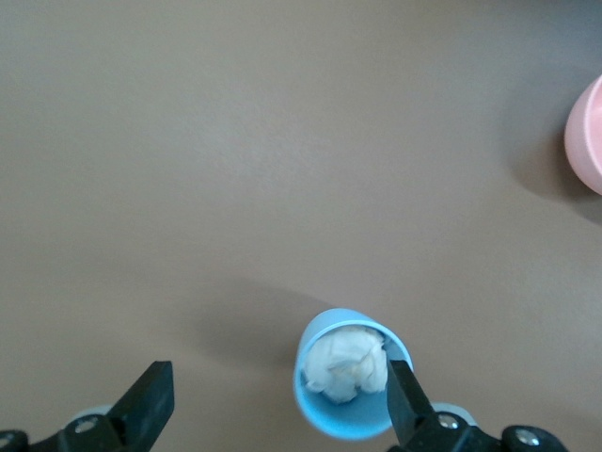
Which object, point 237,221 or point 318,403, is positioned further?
point 237,221

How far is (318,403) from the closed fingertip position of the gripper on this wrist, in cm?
13.2

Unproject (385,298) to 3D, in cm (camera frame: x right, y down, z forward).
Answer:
(7.6, 6.4, 34.2)

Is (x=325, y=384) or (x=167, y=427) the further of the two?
(x=167, y=427)

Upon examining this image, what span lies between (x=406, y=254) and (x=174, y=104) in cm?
25.9

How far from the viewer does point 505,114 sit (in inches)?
13.79

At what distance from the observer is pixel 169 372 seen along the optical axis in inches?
5.90

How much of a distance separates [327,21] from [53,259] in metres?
0.339

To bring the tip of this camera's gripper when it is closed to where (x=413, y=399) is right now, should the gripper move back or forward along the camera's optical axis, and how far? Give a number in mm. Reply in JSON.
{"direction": "back", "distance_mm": 47}

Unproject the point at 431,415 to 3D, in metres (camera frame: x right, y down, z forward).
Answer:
(0.038, 0.056, 0.109)

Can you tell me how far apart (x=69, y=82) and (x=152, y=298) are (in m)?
0.215

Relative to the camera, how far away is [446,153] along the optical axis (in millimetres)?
347

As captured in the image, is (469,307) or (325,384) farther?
(469,307)

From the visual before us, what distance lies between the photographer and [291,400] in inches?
13.28

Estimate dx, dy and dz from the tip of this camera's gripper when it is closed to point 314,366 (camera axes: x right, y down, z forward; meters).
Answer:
(0.018, 0.040, 0.109)

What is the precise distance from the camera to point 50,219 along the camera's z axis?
33.1 centimetres

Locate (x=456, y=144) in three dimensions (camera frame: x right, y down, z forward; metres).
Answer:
(0.146, -0.082, 0.348)

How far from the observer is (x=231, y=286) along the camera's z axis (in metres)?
0.337

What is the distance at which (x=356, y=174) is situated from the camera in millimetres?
344

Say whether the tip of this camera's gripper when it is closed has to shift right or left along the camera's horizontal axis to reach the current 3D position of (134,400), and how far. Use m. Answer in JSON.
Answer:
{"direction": "left", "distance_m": 0.045}

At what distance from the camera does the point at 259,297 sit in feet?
1.108

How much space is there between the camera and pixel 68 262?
331 millimetres

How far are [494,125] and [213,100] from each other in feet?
0.885

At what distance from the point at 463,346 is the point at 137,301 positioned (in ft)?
1.008

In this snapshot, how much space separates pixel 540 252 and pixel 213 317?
0.317 metres
